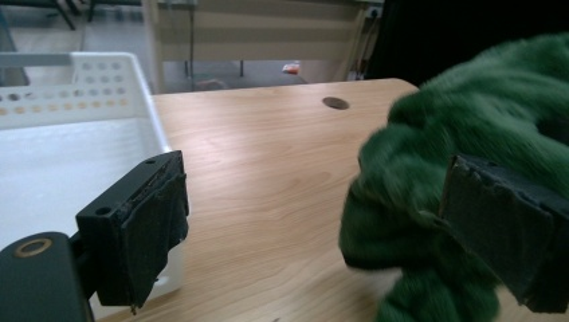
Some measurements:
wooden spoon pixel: not found
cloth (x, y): (470,134)
